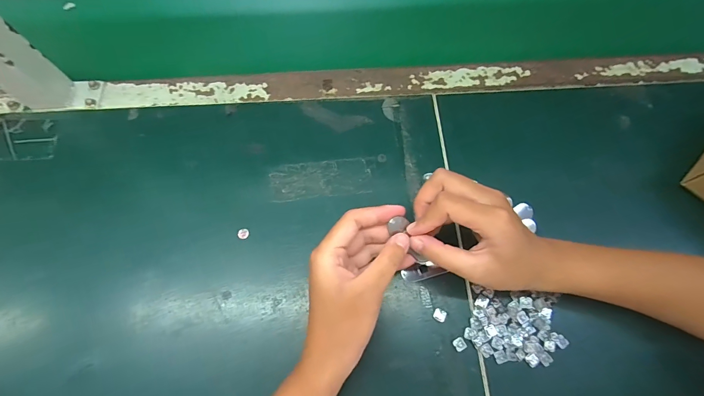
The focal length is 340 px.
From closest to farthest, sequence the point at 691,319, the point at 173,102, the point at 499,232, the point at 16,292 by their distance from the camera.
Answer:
1. the point at 499,232
2. the point at 691,319
3. the point at 16,292
4. the point at 173,102

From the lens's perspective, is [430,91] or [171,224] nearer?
[171,224]

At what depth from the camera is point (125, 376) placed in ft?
0.99

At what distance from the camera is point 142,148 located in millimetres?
375

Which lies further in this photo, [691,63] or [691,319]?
[691,63]

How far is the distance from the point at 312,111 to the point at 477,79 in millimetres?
201

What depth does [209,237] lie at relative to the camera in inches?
13.47

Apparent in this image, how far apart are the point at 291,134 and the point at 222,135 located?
0.252 ft

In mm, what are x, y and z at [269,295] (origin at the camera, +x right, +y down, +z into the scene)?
(-78, 91, 323)

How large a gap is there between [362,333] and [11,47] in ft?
1.39

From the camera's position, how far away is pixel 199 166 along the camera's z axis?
14.59 inches

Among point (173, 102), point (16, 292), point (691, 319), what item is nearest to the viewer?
point (691, 319)

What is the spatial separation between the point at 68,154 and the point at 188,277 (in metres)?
0.20

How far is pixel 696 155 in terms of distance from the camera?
1.227 feet

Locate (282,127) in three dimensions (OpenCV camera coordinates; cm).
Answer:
(-7.8, -7.9, 38.5)

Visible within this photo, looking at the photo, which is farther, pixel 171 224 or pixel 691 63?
pixel 691 63

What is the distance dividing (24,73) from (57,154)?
0.08m

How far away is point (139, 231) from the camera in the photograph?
34.5 cm

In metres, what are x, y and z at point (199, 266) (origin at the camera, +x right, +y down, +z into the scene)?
(-0.148, 0.066, 0.332)

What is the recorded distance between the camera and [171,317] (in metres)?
0.32

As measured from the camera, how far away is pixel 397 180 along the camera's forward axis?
365 mm

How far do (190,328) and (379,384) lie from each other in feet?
0.58

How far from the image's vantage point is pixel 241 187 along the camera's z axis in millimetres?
360
